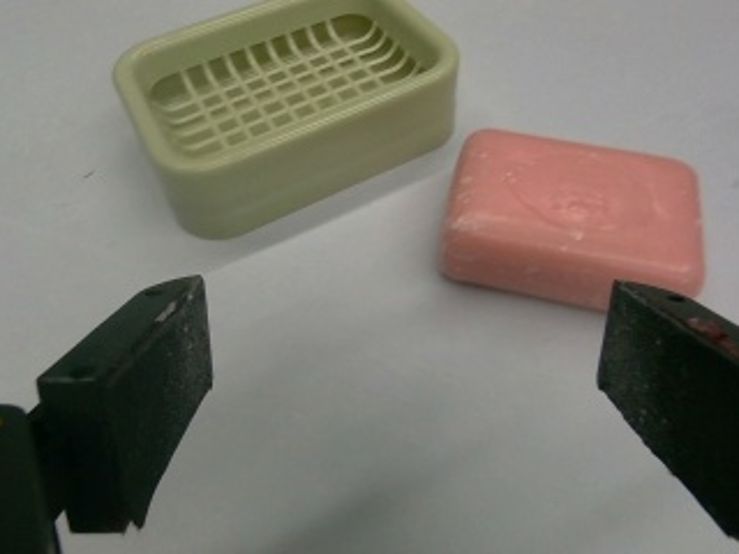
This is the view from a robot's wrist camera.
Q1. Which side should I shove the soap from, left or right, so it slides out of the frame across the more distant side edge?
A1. right

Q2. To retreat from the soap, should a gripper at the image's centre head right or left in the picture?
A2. left

